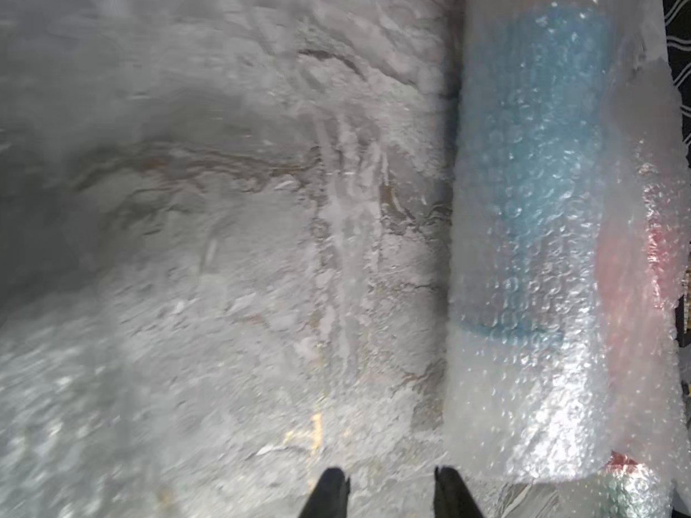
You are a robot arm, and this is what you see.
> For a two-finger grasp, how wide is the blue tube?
Approx. 8.2 cm
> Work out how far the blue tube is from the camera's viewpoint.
Approx. 20.7 cm
